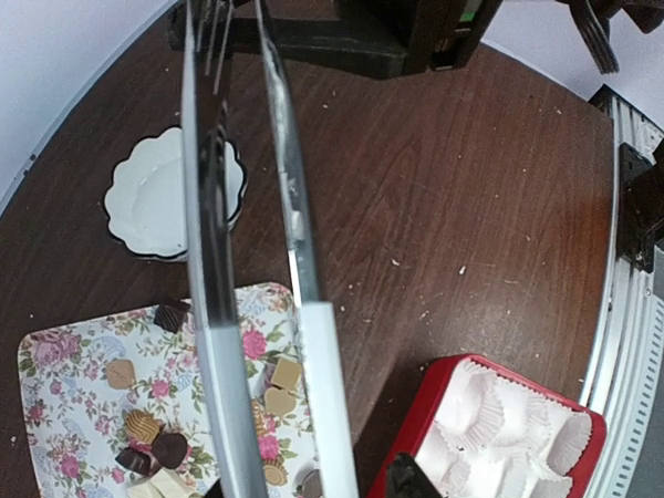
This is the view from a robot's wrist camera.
(1) Of the two objects the red box at (x=418, y=419) and the floral tray at (x=72, y=408), which is at the greater distance from the gripper's fingertips?
Solution: floral tray
(2) Please say whether the red box at (x=418, y=419) appears left or right of the dark chocolate at (x=168, y=450) in the photo.
Solution: right
